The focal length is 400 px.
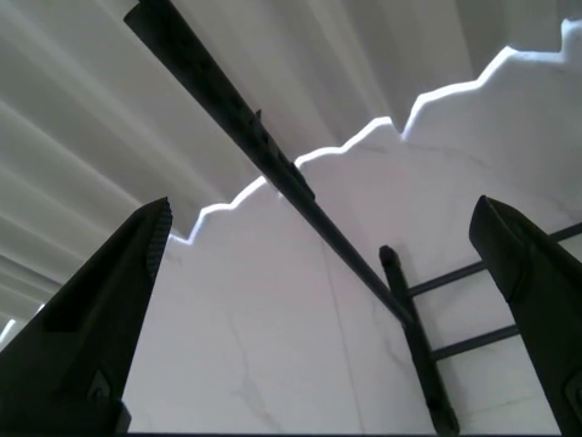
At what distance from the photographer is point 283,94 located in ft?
3.488

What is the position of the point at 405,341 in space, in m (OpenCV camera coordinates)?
(0.232, 0.248, 0.794)

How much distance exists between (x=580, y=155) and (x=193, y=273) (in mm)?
1057

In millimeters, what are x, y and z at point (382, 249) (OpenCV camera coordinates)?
(212, 71, 913)

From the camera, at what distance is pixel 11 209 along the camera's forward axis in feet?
3.790

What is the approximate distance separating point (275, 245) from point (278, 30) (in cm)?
55.9

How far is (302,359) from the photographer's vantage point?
2.929 feet

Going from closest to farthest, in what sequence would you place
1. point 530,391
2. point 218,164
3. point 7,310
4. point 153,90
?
1. point 530,391
2. point 153,90
3. point 218,164
4. point 7,310

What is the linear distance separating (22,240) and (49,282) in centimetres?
22.0

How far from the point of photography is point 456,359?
728 millimetres

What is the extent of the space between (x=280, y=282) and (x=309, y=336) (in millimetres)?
182

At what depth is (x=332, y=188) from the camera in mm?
1141

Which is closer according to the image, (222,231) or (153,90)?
(153,90)

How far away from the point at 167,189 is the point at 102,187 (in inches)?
7.40

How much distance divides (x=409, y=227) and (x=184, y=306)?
0.692 meters

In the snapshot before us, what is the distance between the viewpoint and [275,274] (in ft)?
3.509

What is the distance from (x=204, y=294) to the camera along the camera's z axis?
3.832 ft

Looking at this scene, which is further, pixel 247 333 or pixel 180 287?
pixel 180 287

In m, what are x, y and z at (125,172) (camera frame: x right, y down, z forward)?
(-0.484, -0.133, 1.151)

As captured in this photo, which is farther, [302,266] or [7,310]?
[7,310]

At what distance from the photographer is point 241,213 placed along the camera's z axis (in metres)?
1.285

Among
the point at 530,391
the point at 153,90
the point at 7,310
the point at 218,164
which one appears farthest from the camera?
the point at 7,310

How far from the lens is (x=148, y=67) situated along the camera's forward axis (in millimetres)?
942
